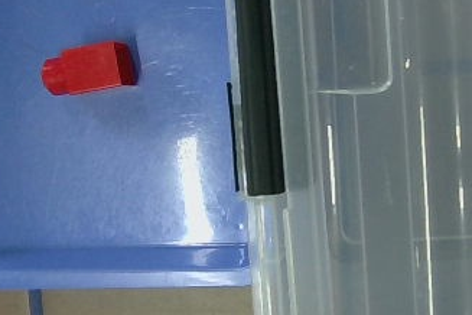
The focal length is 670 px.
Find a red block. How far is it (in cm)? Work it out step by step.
Pixel: (100, 65)
Edges: (43, 76), (132, 61)
Size in pixels = sqrt((132 - 43)^2 + (76 - 61)^2) = 90 px
Physical size: about 6.1 cm
Distance from the camera = focal length * physical size / size in pixels = 670 * 6.1 / 90 = 45.4 cm
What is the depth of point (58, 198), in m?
0.496
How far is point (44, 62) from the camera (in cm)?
48.7
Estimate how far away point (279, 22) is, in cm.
31.0
